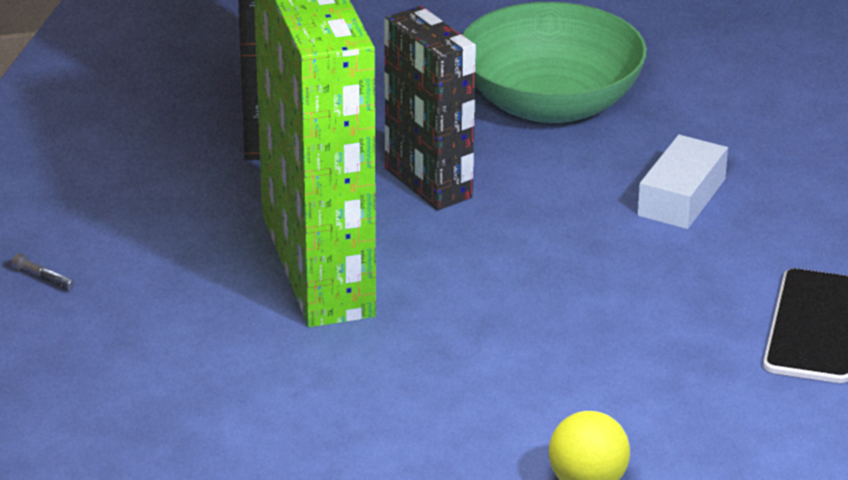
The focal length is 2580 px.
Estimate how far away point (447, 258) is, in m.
2.41
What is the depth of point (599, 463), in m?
2.08
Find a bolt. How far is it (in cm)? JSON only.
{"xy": [40, 271], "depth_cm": 236.8}
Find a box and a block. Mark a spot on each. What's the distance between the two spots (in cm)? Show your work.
Box: pixel (319, 153), depth ≈ 221.6 cm
Block: pixel (682, 181), depth ≈ 245.2 cm
Difference across the image ≈ 33.5 cm
Depth difference = 245.2 - 221.6 = 23.6 cm
Distance = sqrt(difference across the image^2 + depth difference^2) = sqrt(33.5^2 + 23.6^2) = 41.0 cm
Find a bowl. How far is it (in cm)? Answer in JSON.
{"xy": [554, 59], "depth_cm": 268.8}
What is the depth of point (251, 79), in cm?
249.5
